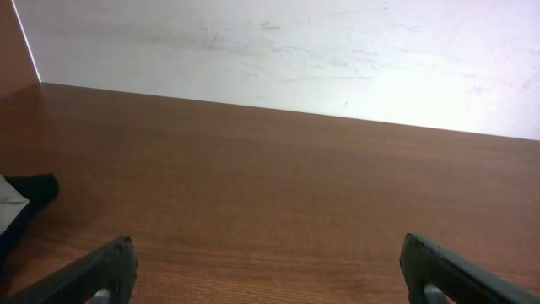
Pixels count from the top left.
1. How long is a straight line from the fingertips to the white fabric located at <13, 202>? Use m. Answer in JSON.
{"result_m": 0.35}
